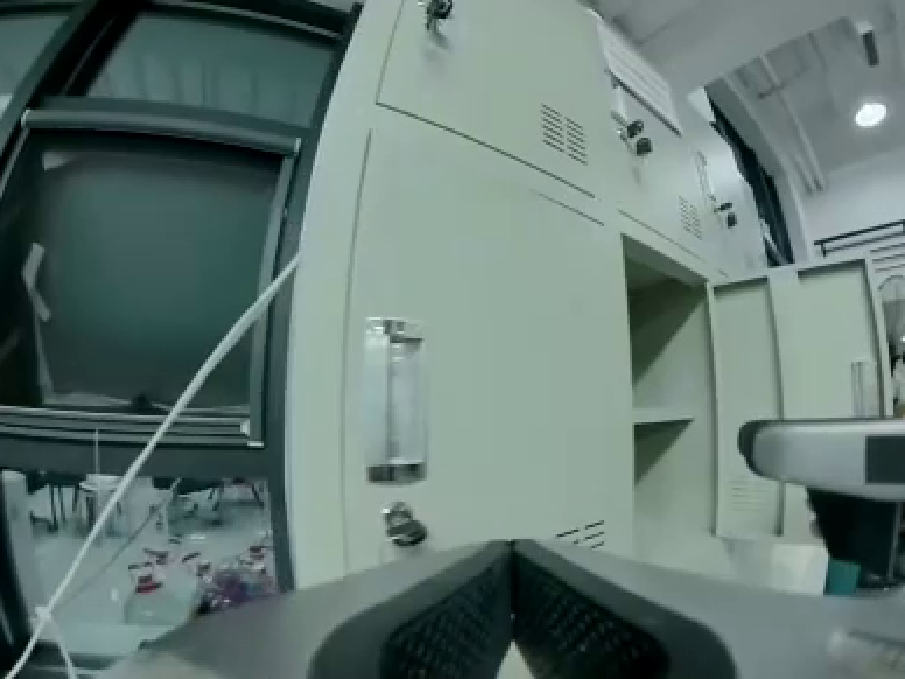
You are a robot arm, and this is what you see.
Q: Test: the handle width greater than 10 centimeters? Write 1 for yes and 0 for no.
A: 0
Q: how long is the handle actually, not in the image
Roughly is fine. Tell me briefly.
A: Roughly 10 centimeters at its longest.
